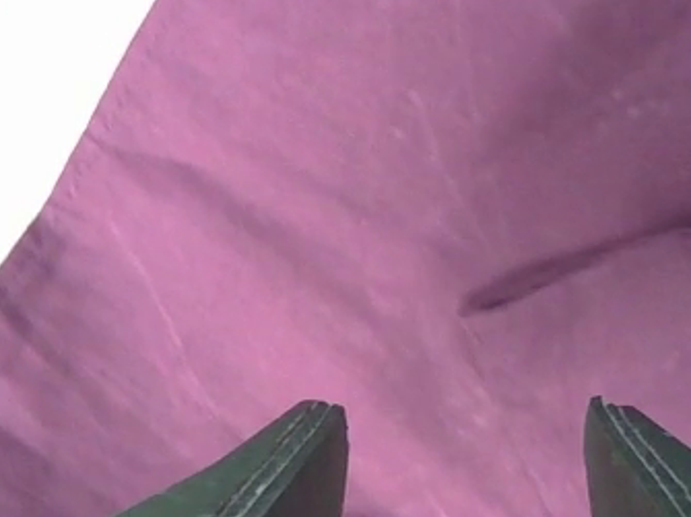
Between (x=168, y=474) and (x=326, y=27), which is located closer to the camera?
(x=326, y=27)

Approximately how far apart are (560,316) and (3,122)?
137mm

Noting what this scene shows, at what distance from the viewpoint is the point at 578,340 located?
181mm

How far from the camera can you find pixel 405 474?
7.97 inches

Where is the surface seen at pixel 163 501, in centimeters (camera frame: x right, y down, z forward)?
(-2.1, 2.8, 9.7)

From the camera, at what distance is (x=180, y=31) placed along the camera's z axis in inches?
7.29

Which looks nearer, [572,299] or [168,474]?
[572,299]

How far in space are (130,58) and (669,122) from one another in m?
0.118

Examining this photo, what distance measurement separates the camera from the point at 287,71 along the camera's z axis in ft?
0.595

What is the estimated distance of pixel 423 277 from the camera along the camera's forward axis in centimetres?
18.7

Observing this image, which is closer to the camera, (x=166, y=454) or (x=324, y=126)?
(x=324, y=126)

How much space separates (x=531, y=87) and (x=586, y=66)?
1.2cm

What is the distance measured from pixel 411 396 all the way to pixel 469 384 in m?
0.015

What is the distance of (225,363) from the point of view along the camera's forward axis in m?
0.205

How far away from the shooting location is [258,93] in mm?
185

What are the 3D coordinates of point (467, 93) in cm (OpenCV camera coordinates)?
(2.6, -3.5, 17.3)

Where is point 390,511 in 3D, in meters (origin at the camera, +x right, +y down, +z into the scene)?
(0.012, 0.065, 0.206)

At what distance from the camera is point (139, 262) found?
204 mm

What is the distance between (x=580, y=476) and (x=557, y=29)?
0.105 m

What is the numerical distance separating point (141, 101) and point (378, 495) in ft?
0.362

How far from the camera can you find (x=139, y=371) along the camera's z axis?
212 millimetres
